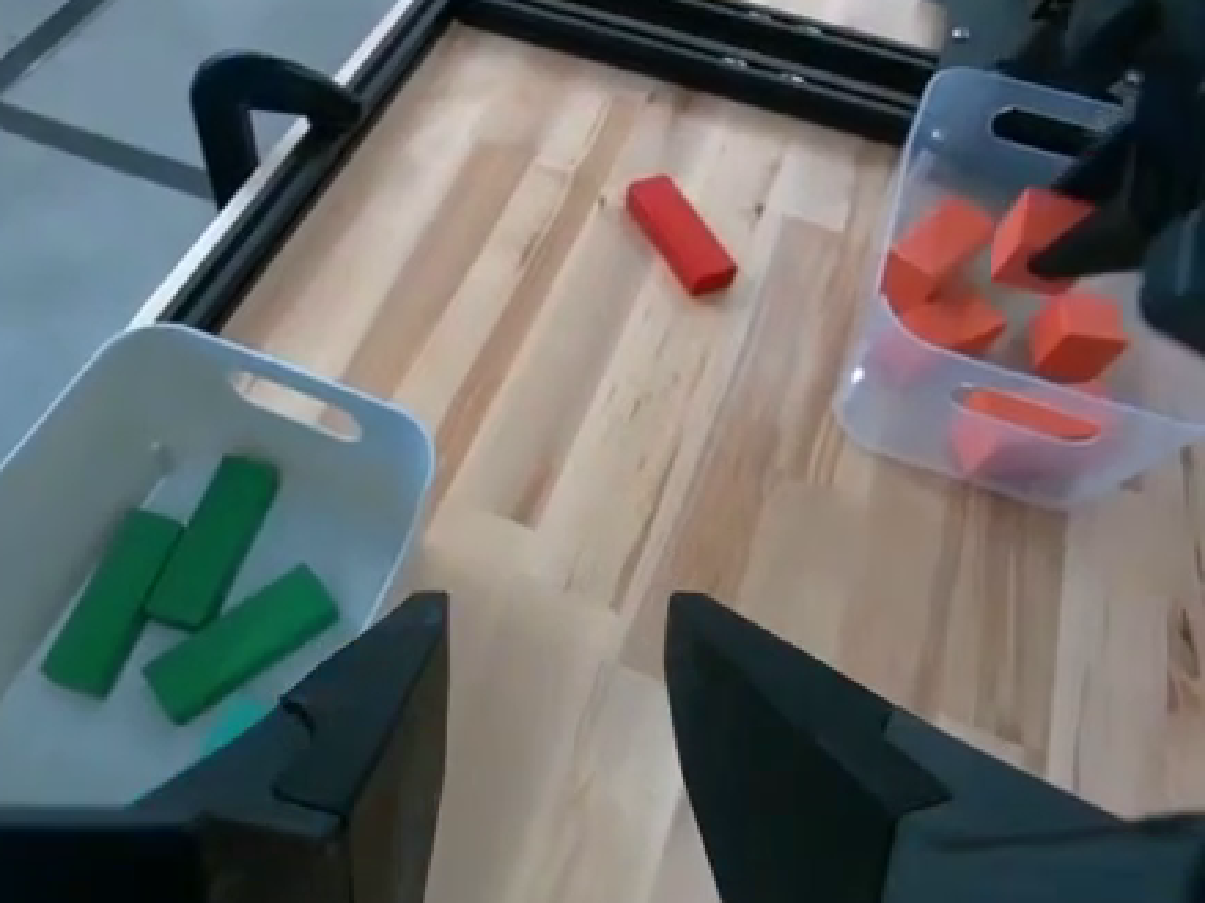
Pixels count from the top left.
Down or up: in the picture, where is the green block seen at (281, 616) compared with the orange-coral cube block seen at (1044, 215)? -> Down.
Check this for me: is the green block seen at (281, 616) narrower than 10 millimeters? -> No.
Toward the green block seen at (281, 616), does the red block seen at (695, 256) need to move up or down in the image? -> Down.
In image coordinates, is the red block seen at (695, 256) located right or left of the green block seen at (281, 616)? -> Right.
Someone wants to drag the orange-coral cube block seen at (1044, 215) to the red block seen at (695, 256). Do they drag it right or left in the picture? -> Left.
